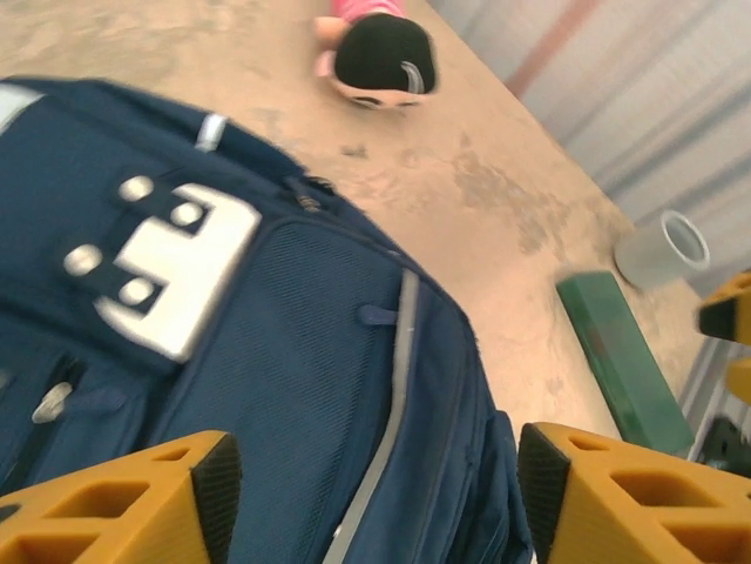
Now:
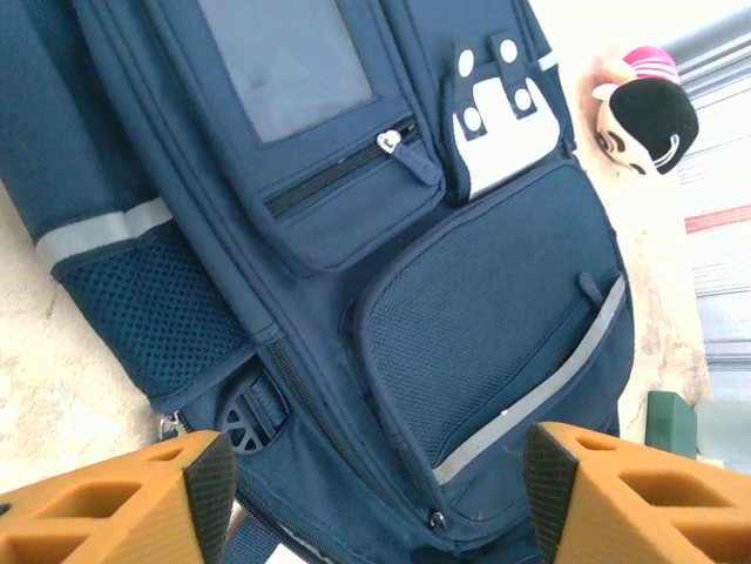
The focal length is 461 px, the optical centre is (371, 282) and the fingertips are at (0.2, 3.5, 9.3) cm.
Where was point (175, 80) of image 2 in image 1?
out of view
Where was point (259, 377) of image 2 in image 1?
out of view
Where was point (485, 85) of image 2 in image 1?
[134, 240]
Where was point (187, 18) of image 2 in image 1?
out of view
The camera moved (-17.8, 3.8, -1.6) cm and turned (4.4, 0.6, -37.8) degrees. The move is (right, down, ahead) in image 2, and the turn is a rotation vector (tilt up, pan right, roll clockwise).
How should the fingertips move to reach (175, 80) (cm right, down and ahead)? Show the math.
Match in image 1: out of view, so can't triangulate
Depth by eye ≈ 17.1 cm
Right of the camera = (x - centre x) · depth / focal length = (175 - 371) · 17.1 / 461 = -7.3 cm
Down from the camera = (y - centre y) · depth / focal length = (80 - 282) · 17.1 / 461 = -7.5 cm
Offset = (right, down, depth) - fingertips = (-7.3, -7.5, 17.1) - (0.2, 3.5, 9.3) = (-7.5, -11.0, 7.8) cm
Between the fingers? no
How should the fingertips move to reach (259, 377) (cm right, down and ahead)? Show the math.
Match in image 1: out of view, so can't triangulate
Depth by eye ≈ 19.9 cm
Right of the camera = (x - centre x) · depth / focal length = (259 - 371) · 19.9 / 461 = -4.8 cm
Down from the camera = (y - centre y) · depth / focal length = (377 - 282) · 19.9 / 461 = 4.1 cm
Offset = (right, down, depth) - fingertips = (-4.8, 4.1, 19.9) - (0.2, 3.5, 9.3) = (-5.0, 0.6, 10.6) cm
Between the fingers? no
